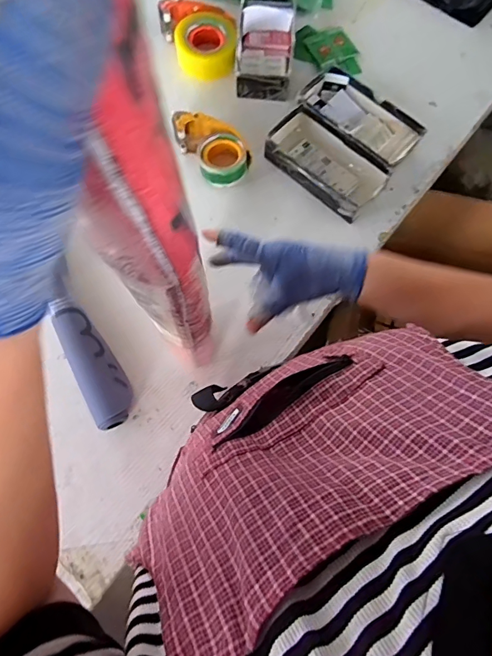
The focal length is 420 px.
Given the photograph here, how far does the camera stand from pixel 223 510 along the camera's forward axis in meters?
0.261

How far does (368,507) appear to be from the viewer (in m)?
0.223

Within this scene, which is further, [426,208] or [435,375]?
[426,208]

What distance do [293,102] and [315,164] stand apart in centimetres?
11.5

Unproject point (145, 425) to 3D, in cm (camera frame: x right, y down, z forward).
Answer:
(-15.2, 14.7, 63.1)

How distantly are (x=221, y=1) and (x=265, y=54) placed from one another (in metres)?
0.156

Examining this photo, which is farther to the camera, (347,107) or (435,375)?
(347,107)

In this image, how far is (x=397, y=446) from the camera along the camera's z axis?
0.258 m

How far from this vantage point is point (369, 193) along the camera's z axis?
0.742m

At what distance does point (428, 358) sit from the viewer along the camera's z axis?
302mm

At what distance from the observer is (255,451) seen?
0.296 meters

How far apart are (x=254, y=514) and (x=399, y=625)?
9.2cm

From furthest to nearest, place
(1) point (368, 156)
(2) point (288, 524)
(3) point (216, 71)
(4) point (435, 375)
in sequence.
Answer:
1. (3) point (216, 71)
2. (1) point (368, 156)
3. (4) point (435, 375)
4. (2) point (288, 524)

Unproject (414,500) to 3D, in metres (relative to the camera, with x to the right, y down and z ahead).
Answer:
(0.087, 0.089, 0.216)

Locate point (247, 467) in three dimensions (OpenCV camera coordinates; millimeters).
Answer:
(1, 94, 280)

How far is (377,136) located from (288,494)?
0.718 meters

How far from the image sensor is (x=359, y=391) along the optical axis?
30.4cm

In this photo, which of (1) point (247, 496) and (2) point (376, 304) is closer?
(1) point (247, 496)

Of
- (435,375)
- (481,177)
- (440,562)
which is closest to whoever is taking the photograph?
(440,562)

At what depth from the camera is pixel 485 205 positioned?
110.2 cm

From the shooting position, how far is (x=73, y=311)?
0.638 metres

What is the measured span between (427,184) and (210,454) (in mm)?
697

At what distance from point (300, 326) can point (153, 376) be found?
0.251m
